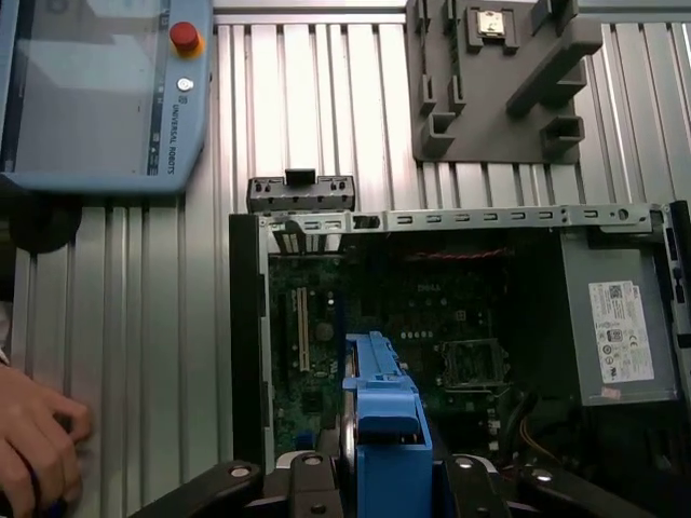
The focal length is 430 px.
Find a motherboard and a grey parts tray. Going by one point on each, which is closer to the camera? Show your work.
Motherboard: pixel (433, 307), depth ≈ 46.9 cm
Grey parts tray: pixel (498, 70), depth ≈ 52.7 cm
Depths: 46.9 < 52.7
Closer: motherboard
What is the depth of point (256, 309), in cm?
30.1
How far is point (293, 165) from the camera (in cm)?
49.7
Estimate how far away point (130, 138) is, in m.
0.457
